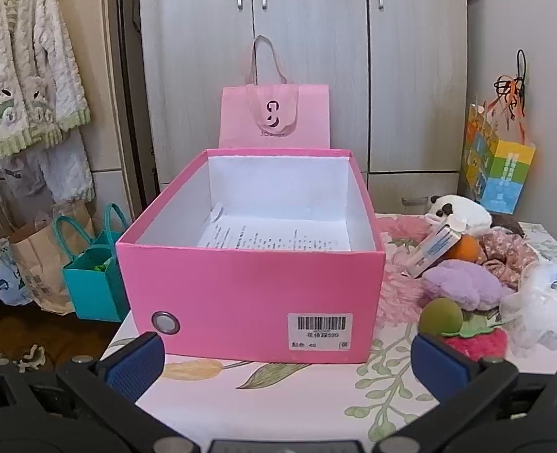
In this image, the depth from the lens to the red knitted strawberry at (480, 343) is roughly 11 inches.
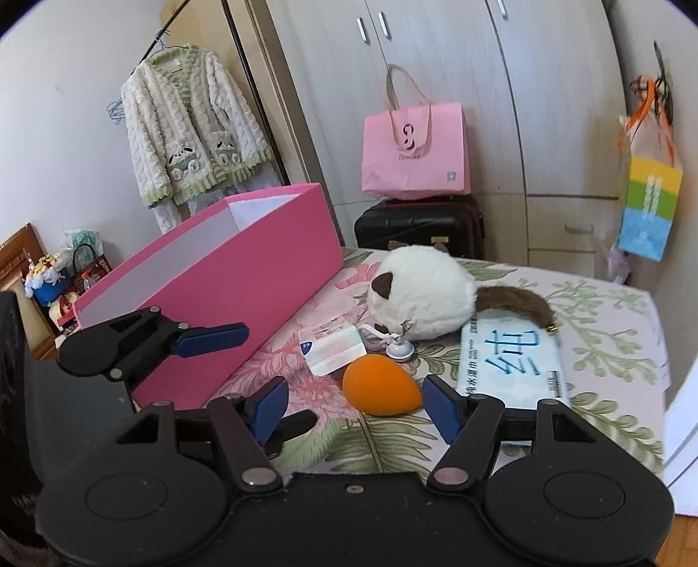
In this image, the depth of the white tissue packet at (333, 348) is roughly 9 inches.
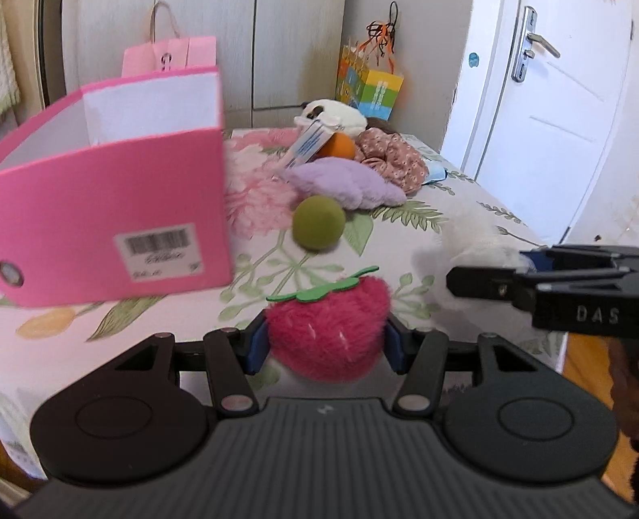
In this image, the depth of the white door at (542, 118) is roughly 25 inches.
